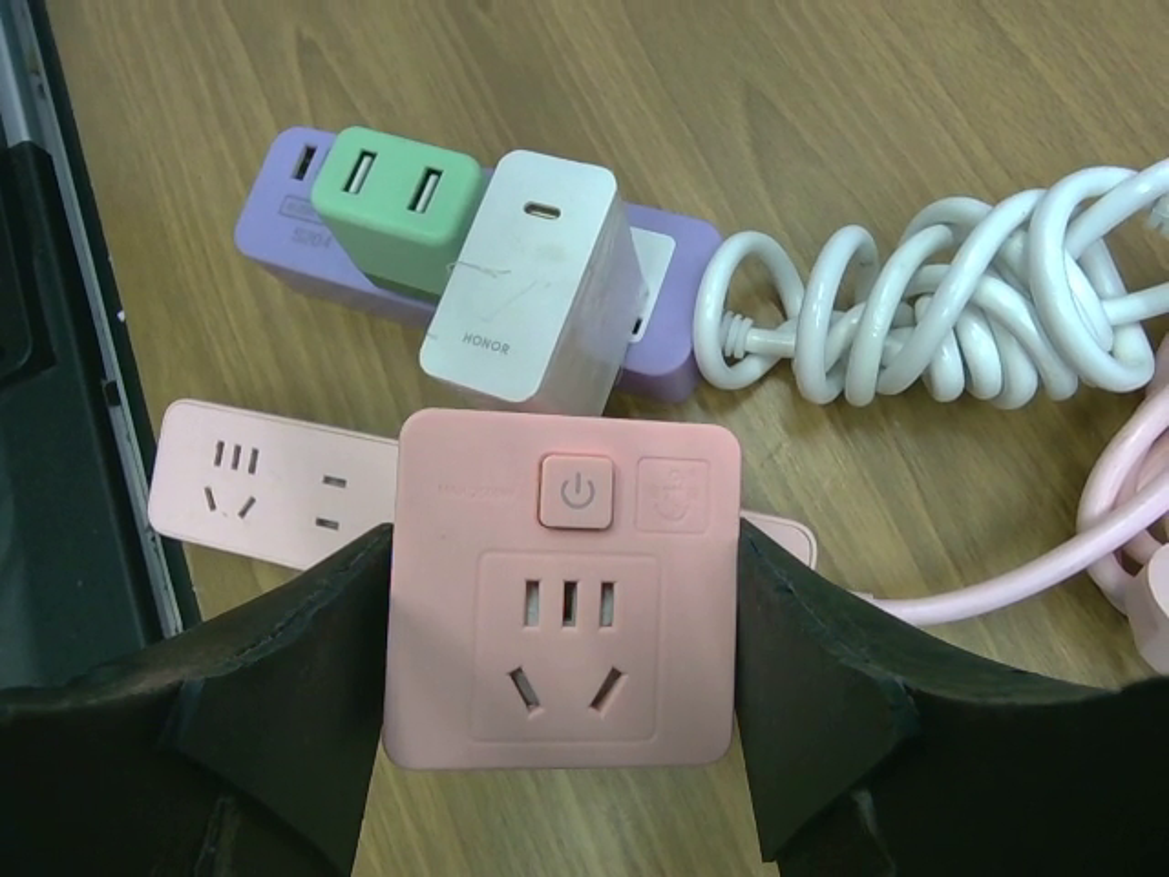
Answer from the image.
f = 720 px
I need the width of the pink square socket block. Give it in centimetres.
Looks like 5.7 centimetres.
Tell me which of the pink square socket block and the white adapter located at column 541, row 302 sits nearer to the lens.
Pretty sure it's the pink square socket block.
